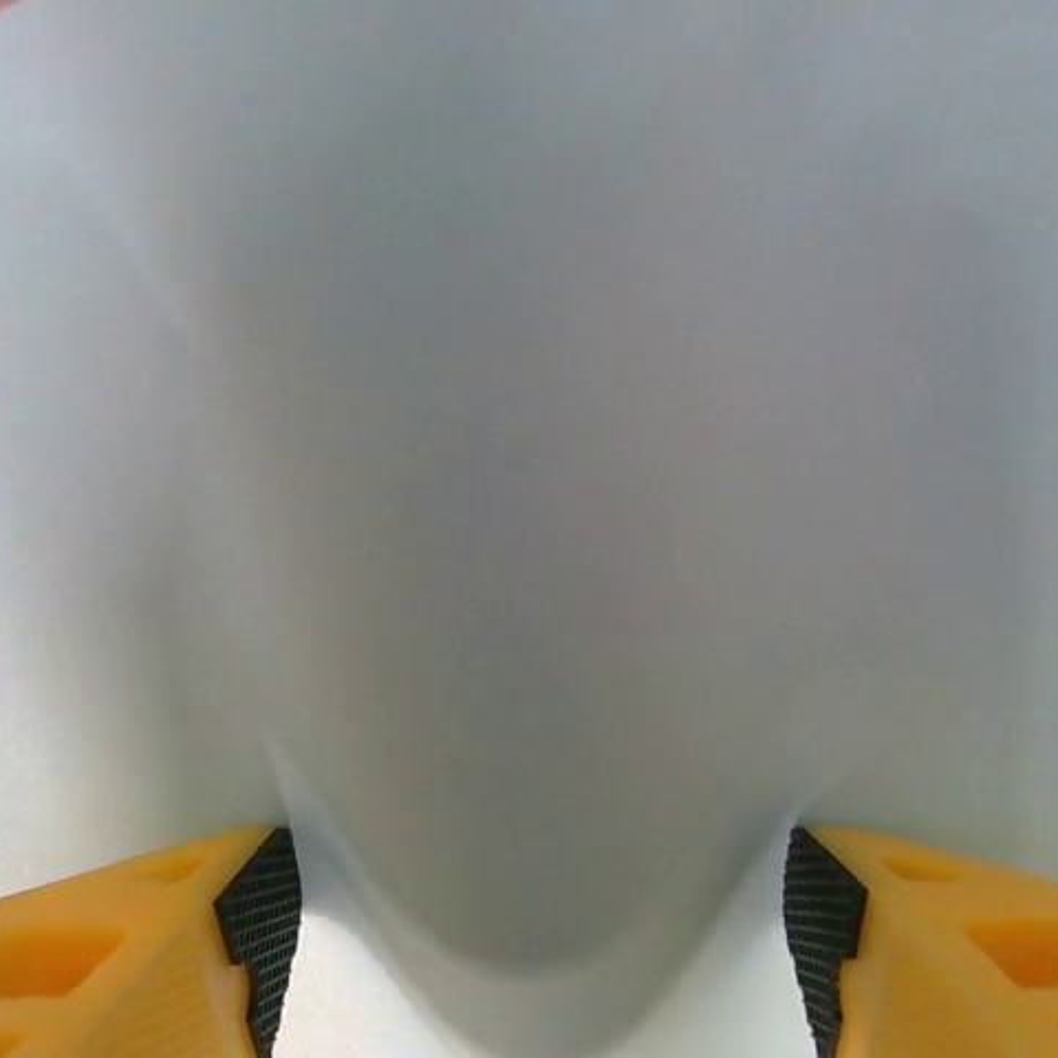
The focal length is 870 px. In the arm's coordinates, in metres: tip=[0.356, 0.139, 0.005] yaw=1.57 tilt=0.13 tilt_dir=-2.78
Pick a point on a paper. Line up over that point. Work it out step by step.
Paper: pixel (541, 554)
Spot straight below the gripper: (546, 861)
Offset right in the picture: about -0.001 m
Offset up in the picture: about 0.036 m
Picture right, in the arm's axes = (cos(yaw), sin(yaw)) = (cos(1.57), sin(1.57)) = (0.001, 1.000)
Picture up, in the arm's axes = (-sin(yaw), cos(yaw)) = (-1.000, 0.001)
Move = offset right * picture right + offset up * picture up = -0.001 * (0.001, 1.000) + 0.036 * (-1.000, 0.001) = (-0.036, -0.001) m
New position = tip + move = (0.356, 0.139) + (-0.036, -0.001) = (0.320, 0.138) m
Length of the move = sqrt((-0.036)^2 + (-0.001)^2) = 0.036 m
Already lined up (within 0.02 m)? 0.036 >= 0.02, so no
